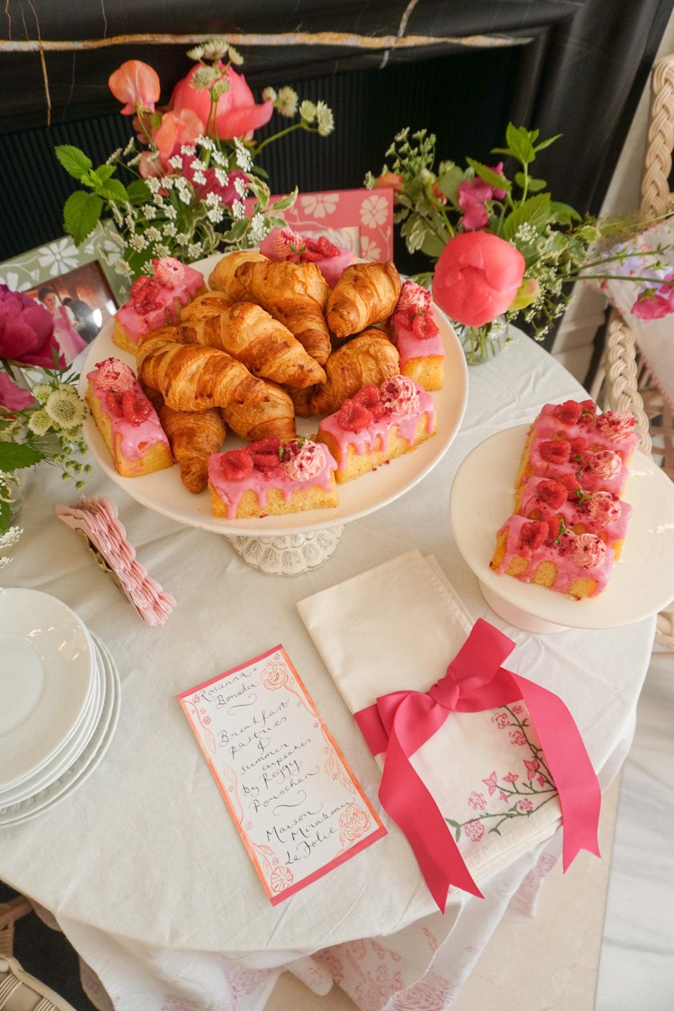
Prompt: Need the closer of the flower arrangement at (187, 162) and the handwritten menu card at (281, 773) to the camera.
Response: the handwritten menu card

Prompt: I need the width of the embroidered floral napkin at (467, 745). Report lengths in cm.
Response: 14.9 cm

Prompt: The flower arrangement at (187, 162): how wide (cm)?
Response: 25.7 cm

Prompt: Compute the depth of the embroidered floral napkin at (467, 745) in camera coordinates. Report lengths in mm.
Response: 581 mm

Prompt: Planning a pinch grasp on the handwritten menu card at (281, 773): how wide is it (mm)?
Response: 99 mm

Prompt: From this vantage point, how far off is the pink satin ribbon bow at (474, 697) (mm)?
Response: 596 mm

